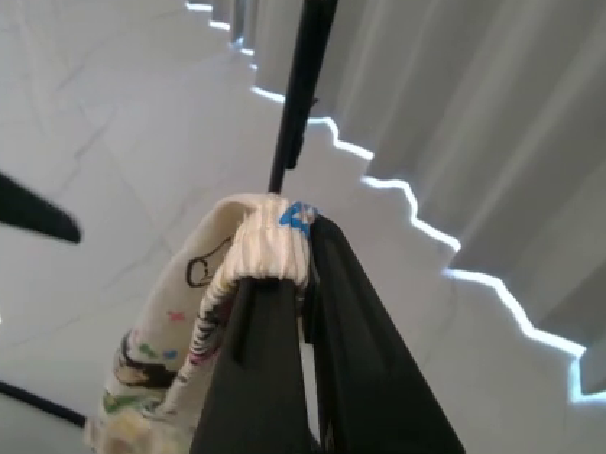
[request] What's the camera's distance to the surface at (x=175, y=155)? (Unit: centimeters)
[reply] 140.8 centimeters
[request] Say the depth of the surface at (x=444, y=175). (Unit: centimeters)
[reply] 126.6 centimeters
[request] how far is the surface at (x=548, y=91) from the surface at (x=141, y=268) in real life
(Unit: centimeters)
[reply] 99.0 centimeters
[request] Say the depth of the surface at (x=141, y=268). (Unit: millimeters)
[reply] 1131 millimeters
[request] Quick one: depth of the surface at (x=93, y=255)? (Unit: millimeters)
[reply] 1120 millimeters
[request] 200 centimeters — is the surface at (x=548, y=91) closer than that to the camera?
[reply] Yes
